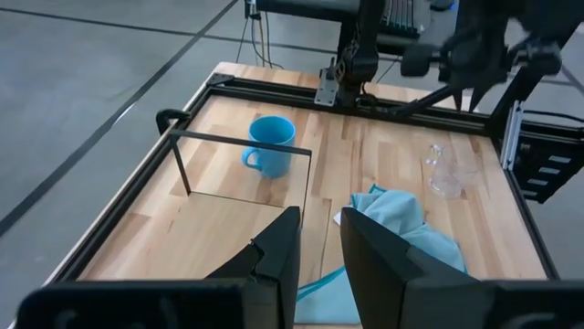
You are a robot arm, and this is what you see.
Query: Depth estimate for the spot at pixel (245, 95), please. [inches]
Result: around 30.7 inches
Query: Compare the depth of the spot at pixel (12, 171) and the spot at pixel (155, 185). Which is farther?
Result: the spot at pixel (12, 171)
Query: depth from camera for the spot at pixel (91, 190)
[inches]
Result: around 61.3 inches
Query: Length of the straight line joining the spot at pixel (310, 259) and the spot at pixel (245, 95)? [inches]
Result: around 18.8 inches
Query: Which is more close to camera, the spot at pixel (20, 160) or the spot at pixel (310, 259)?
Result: the spot at pixel (310, 259)
